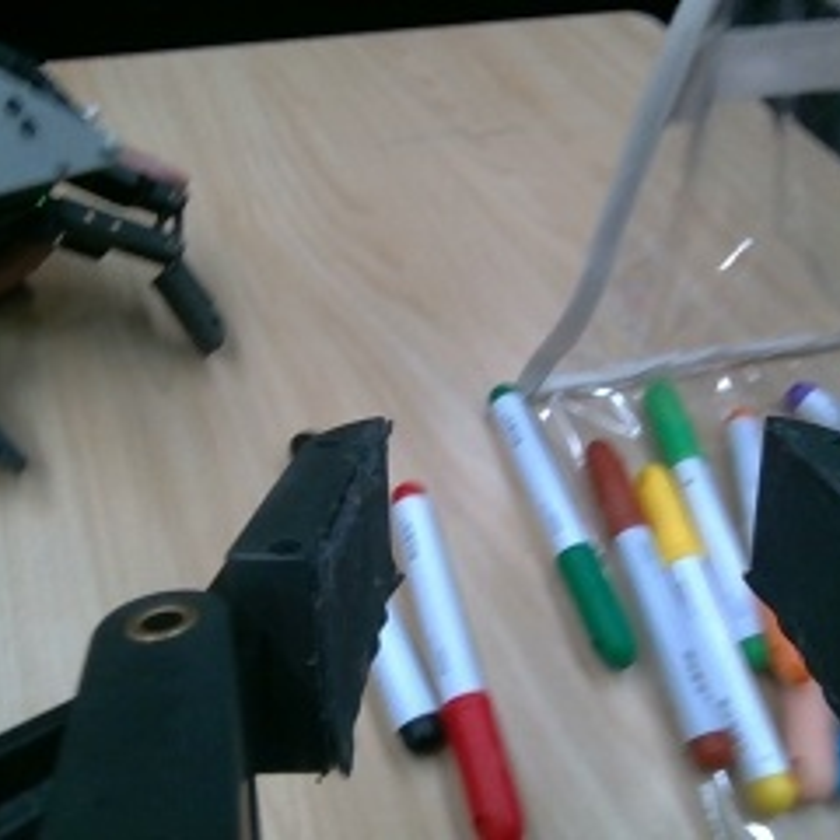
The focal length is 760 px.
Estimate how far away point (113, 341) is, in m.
0.347
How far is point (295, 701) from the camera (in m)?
0.073
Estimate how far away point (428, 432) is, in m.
0.336
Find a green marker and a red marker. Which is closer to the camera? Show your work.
Green marker: at (579, 565), depth ≈ 28.6 cm
Red marker: at (694, 691), depth ≈ 25.9 cm
Depths: 25.9 < 28.6
Answer: red marker
